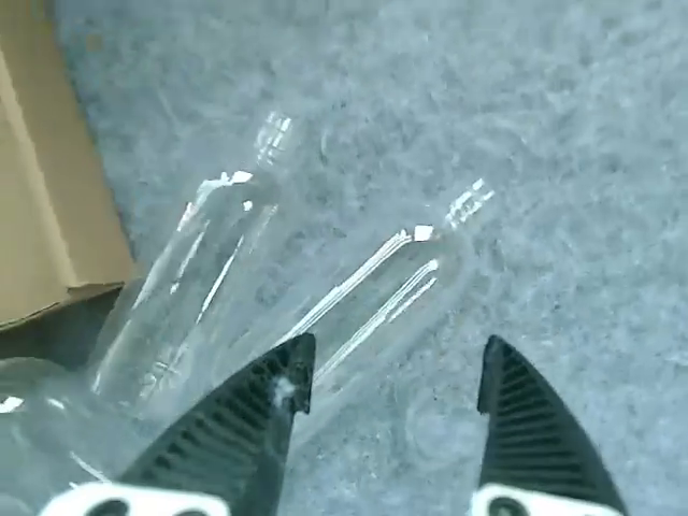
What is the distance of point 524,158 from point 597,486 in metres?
0.124

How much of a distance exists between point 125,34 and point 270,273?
11.2cm

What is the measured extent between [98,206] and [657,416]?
0.713 ft

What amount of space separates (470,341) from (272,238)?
0.278 ft

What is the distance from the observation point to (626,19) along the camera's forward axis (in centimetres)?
17.3

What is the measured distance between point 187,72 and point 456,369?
155mm

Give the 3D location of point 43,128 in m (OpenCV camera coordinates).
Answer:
(-0.105, -0.044, 0.163)

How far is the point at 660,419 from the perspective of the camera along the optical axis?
0.174 m

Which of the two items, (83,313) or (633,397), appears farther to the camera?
(83,313)

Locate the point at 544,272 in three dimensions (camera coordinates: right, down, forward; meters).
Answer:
(0.068, 0.005, 0.177)

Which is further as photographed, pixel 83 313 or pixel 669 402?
pixel 83 313

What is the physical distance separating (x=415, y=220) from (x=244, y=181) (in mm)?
68

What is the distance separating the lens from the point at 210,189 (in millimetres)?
190

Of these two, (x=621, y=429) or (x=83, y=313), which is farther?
(x=83, y=313)

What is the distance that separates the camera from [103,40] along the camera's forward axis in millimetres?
195

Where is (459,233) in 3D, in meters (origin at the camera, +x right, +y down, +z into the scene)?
(0.038, -0.009, 0.180)

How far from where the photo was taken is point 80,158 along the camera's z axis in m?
0.180

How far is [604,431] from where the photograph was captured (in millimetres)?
177

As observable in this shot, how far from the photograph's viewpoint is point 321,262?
186 mm

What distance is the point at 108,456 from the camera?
0.646 ft

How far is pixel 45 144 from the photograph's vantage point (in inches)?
6.34
